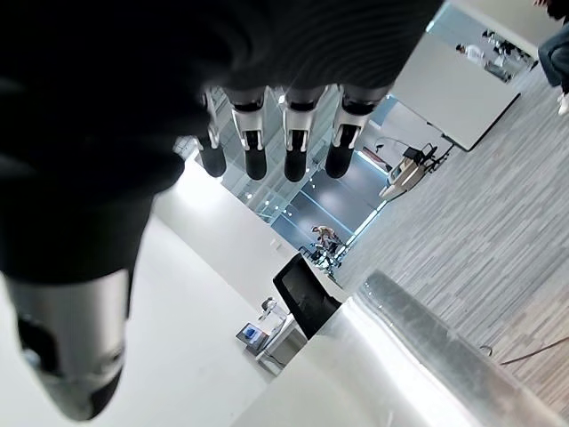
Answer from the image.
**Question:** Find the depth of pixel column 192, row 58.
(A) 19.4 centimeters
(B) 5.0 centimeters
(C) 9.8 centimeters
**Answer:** (B)

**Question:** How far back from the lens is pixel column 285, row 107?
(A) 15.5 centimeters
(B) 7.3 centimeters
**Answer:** (A)

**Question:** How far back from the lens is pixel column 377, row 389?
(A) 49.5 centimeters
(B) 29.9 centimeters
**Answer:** (B)

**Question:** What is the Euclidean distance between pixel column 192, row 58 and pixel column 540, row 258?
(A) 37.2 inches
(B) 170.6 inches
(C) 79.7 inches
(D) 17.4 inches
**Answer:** (C)

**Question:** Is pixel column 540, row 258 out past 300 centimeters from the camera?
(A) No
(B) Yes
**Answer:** (A)

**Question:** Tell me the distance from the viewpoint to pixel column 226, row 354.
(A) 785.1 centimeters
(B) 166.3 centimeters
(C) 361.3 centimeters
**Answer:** (B)

